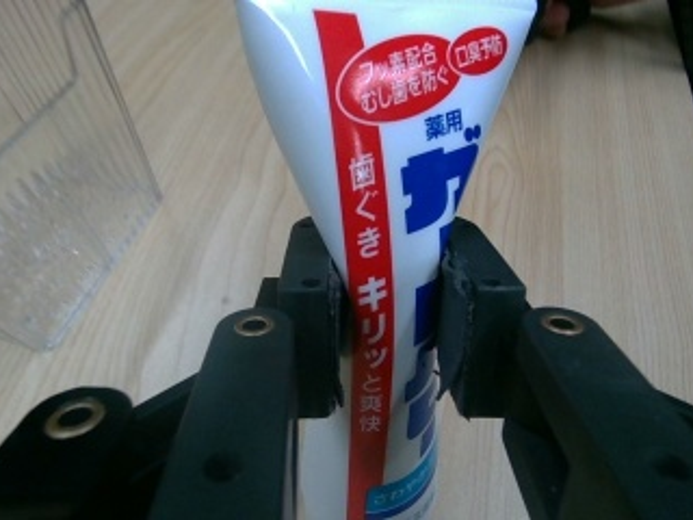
Please tell me the depth of the surface at <356, 159> as seen from the camera.
Answer:
about 8 centimetres
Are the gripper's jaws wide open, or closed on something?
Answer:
Closed on something
Please report the distance between the lens and the surface at <416, 287>.
Answer:
about 9 centimetres
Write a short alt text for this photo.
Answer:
A black gripper holds a white, red and blue tube with Japanese writing above a light wooden surface.
I need the actual distance from the toothpaste tube at <388, 139> to the surface at <622, 206>, not the on-screen one.
Answer:
about 22 centimetres
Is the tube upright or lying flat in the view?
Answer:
The tube appears upright in the view, held between the jaws.
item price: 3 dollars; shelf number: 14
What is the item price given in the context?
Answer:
3 dollars
camera to the toothpaste tube at <388, 139> distance pls
Answer:
about 8 centimetres
